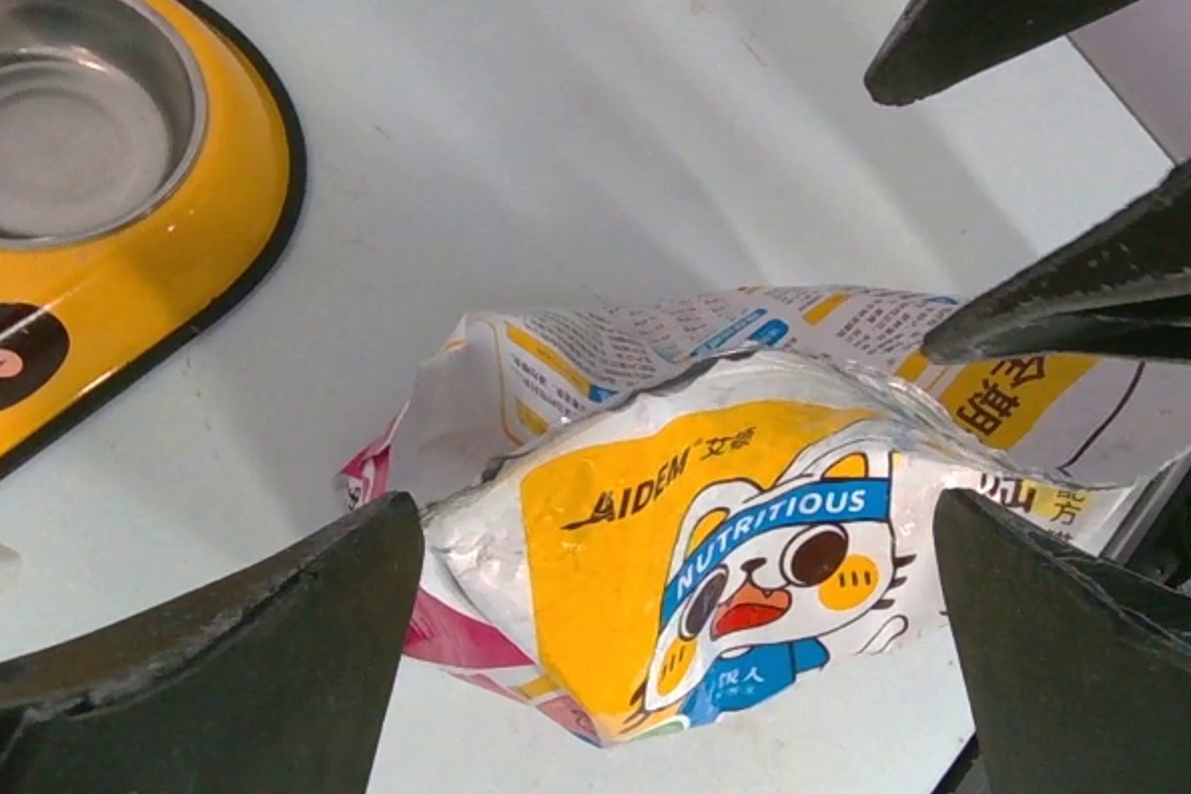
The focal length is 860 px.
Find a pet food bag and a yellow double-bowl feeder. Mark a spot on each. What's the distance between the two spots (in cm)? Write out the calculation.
Pet food bag: at (678, 462), depth ≈ 21.7 cm
Yellow double-bowl feeder: at (71, 141), depth ≈ 40.5 cm
Offset across the image ≈ 32.4 cm
Depth offset = 40.5 - 21.7 = 18.8 cm
Straight-line distance = √(offset across the image² + depth offset²) = √(32.4² + 18.8²) = 37.5 cm
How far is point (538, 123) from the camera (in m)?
0.494
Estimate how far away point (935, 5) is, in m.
0.177
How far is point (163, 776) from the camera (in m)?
0.072
